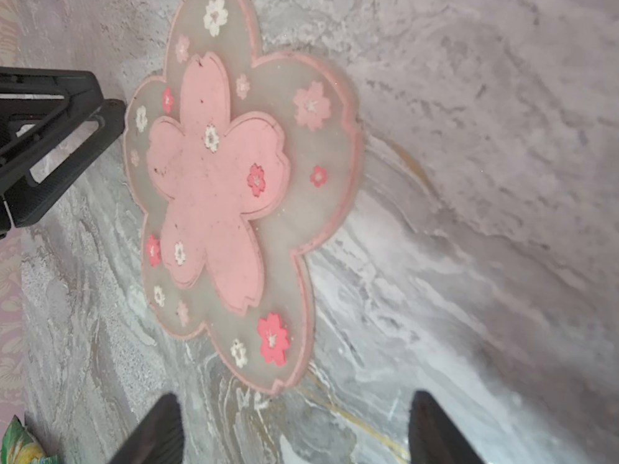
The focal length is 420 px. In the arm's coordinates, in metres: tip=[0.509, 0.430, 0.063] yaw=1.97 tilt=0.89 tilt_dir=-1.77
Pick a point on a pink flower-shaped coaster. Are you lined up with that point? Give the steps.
Pink flower-shaped coaster: pixel (240, 138)
Spot straight below the gripper: (385, 360)
Gap right in the picture ~ -0.063 m
Gap up in the picture ~ 0.065 m
Picture right, in the arm's axes = (cos(yaw), sin(yaw)) = (cos(1.97), sin(1.97)) = (-0.389, 0.921)
Picture up, in the arm's axes = (-sin(yaw), cos(yaw)) = (-0.921, -0.389)
Move = gap right * picture right + gap up * picture up = -0.063 * (-0.389, 0.921) + 0.065 * (-0.921, -0.389) = (-0.035, -0.083) m
New position = tip + move = (0.509, 0.430) + (-0.035, -0.083) = (0.474, 0.347) m
Distance to move = sqrt((-0.035)**2 + (-0.083)**2) = 0.090 m
Lined up (within 0.02 m)? 0.090 >= 0.02, so no
